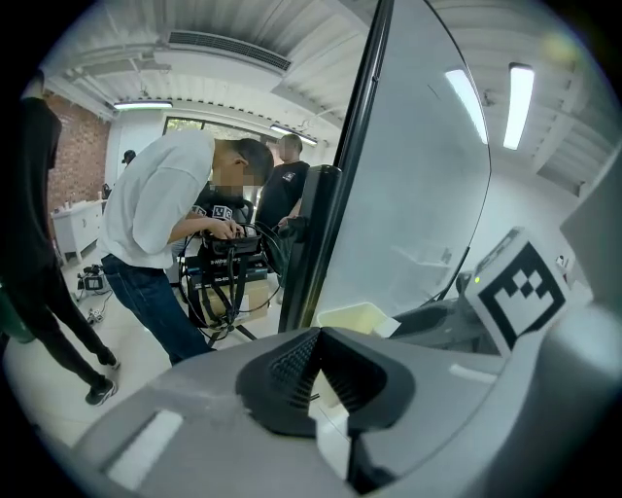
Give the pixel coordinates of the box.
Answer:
(355,316)

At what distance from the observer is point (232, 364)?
0.051 metres

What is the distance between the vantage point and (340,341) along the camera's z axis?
77mm

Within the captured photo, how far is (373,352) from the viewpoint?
0.062 m
